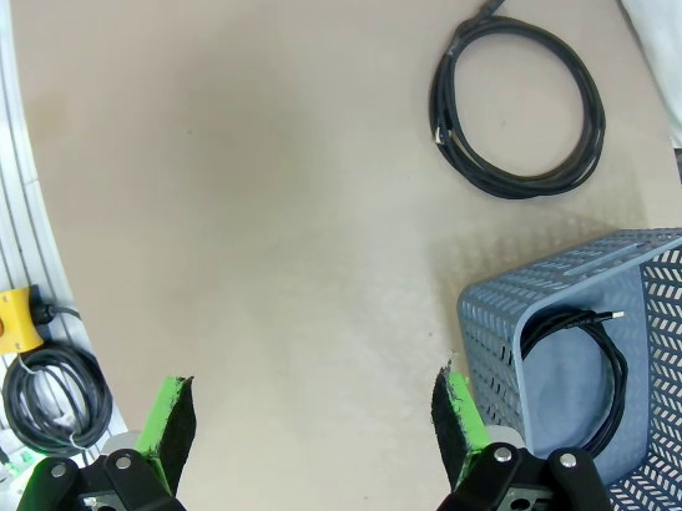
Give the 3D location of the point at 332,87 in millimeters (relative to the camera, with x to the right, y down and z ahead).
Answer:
(-6, -133, 341)

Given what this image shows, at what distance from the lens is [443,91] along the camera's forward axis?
0.338m

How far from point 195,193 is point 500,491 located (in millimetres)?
311

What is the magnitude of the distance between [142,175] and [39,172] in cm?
10.2

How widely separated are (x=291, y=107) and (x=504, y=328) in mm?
226

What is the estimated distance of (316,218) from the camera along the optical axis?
34.9 centimetres

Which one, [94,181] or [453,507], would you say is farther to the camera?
[94,181]

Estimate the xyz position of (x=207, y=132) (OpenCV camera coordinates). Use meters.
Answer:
(-0.104, -0.097, 0.335)

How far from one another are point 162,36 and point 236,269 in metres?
0.205

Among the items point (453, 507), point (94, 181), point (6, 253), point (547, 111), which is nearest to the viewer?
point (453, 507)

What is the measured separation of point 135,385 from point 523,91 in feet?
1.385

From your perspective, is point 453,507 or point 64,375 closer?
point 453,507

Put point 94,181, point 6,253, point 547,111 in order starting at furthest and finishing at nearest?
point 6,253 > point 547,111 > point 94,181

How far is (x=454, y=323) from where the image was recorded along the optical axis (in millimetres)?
367

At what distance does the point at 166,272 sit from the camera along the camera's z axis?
34.1cm

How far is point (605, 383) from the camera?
386mm

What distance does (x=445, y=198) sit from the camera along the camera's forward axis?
35.7 centimetres

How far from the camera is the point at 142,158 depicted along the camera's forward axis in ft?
1.087

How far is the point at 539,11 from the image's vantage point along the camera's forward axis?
351 millimetres

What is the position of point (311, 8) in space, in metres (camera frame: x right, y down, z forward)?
(-0.023, -0.204, 0.333)

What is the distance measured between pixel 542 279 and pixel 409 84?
18.5 cm

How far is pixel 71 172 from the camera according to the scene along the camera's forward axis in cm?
32.6

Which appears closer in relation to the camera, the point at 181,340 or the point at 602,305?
the point at 181,340
